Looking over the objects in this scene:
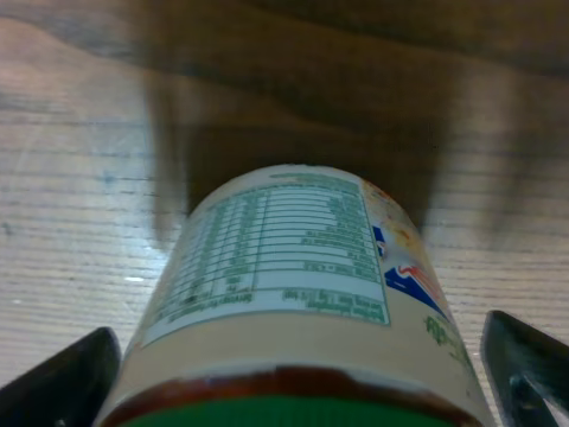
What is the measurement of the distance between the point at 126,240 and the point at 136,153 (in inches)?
1.15

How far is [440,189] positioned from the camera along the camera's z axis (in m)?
0.098

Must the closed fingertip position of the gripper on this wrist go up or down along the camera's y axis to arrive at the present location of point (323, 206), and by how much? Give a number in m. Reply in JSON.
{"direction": "up", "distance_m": 0.036}

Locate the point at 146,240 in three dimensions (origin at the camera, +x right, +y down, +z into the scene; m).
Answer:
(-0.040, 0.008, 0.113)

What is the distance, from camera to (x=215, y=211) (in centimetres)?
8.8

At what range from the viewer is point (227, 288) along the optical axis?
0.064 meters

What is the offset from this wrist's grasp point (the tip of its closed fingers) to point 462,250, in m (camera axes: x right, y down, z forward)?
(0.049, -0.024, 0.013)

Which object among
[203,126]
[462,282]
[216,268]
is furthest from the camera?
[462,282]

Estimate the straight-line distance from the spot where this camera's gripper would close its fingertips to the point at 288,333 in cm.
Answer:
4.3

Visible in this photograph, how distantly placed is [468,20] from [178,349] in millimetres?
82

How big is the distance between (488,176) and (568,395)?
0.052 m

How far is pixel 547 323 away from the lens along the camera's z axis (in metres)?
0.122

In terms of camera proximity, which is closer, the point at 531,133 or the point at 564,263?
the point at 531,133

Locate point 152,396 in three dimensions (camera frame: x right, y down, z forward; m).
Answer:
(-0.018, 0.025, 0.053)

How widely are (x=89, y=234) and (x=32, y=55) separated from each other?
49mm

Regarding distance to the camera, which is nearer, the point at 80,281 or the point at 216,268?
the point at 216,268

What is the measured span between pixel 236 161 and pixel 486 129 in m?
0.060

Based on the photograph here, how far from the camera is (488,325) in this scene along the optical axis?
3.41 inches

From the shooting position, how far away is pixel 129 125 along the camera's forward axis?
3.68 inches

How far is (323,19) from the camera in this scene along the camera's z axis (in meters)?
0.078

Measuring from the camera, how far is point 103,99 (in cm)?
9.0

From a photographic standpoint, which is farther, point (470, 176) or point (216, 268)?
point (470, 176)

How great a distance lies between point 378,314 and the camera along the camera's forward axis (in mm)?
60

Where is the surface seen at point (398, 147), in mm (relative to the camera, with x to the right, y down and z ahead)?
(28, -16, 93)

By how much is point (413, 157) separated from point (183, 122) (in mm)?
56

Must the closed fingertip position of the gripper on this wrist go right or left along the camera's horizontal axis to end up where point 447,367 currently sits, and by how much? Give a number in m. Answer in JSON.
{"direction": "right", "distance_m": 0.023}

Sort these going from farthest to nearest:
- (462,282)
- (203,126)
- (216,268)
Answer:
(462,282) > (203,126) > (216,268)
